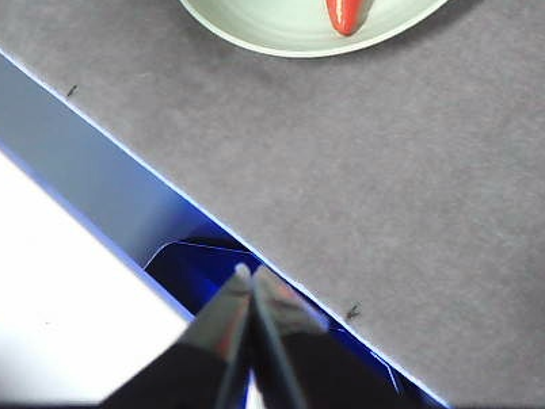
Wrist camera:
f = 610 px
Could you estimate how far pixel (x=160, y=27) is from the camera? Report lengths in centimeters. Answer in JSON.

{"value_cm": 36.9}

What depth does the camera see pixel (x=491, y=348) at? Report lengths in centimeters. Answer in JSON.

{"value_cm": 29.3}

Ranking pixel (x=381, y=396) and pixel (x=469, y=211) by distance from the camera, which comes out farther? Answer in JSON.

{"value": "pixel (x=469, y=211)"}

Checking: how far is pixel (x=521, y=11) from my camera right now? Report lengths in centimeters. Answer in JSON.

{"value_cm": 31.6}

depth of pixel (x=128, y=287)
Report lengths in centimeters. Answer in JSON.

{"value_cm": 34.4}

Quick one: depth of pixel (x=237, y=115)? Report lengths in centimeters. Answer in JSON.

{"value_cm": 34.6}

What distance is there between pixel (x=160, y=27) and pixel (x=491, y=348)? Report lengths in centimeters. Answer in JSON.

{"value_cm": 25.6}

